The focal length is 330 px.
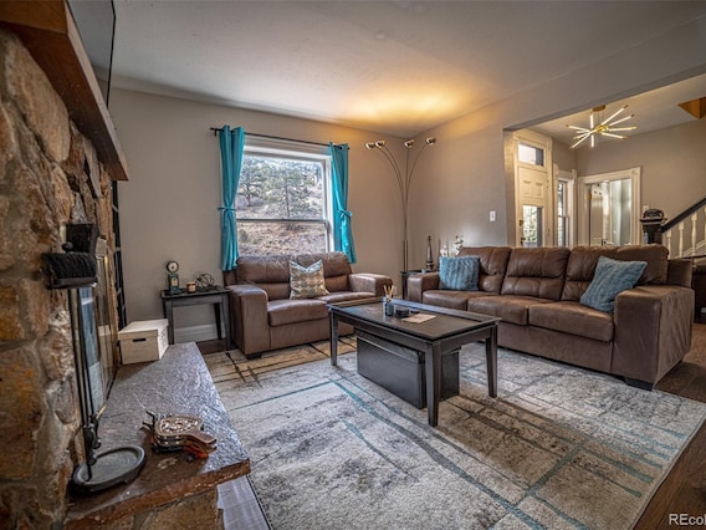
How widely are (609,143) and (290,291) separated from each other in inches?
251

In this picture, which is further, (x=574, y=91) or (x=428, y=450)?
(x=574, y=91)

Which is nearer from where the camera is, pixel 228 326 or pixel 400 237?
pixel 228 326

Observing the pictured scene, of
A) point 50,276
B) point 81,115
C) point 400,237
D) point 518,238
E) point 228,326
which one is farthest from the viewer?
point 400,237

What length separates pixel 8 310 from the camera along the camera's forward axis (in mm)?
658

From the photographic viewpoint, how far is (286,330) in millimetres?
3097

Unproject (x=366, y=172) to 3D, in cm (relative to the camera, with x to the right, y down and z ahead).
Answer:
(18, -132, 473)

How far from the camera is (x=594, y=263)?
2854 mm

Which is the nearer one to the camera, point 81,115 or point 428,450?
point 81,115

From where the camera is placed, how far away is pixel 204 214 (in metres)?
3.62

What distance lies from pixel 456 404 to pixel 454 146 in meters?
3.58

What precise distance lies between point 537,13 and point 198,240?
359cm

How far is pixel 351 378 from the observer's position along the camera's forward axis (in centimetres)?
243

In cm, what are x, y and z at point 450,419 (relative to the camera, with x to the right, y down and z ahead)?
(54, 86, 185)

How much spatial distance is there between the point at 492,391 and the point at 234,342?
2.39m

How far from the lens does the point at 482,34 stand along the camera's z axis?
263cm

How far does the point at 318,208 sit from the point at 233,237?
125cm

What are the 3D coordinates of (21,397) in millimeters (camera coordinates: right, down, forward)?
(-658, 263, 657)

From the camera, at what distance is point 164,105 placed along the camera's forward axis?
3.39m

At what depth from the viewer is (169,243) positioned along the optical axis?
3.45 meters

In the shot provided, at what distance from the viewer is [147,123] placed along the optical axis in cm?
331

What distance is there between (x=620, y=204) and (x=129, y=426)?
850 centimetres

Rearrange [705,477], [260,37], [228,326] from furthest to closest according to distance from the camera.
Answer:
1. [228,326]
2. [260,37]
3. [705,477]
